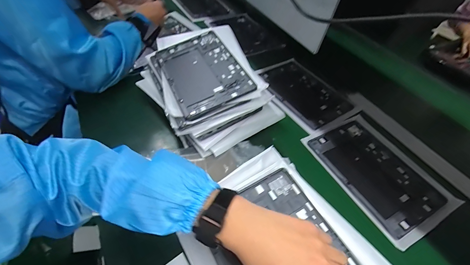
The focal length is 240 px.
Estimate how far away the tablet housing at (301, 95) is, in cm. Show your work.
Opposite edges: (271, 68), (333, 121)
Actual span ≈ 23.6 cm
Span in pixels = sqrt((333 - 271)^2 + (121 - 68)^2) = 82 px
Distance = focal length * actual span / span in pixels = 240 * 23.6 / 82 = 69.1 cm
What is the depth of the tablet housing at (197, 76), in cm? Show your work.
Opposite edges: (181, 42), (220, 106)
Actual span ≈ 17.7 cm
Span in pixels = sqrt((220 - 181)^2 + (106 - 42)^2) = 75 px
Distance = focal length * actual span / span in pixels = 240 * 17.7 / 75 = 56.6 cm
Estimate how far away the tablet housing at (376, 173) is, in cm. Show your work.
Opposite edges: (335, 127), (423, 221)
Actual span ≈ 28.9 cm
Span in pixels = sqrt((423 - 335)^2 + (221 - 127)^2) = 129 px
Distance = focal length * actual span / span in pixels = 240 * 28.9 / 129 = 53.8 cm
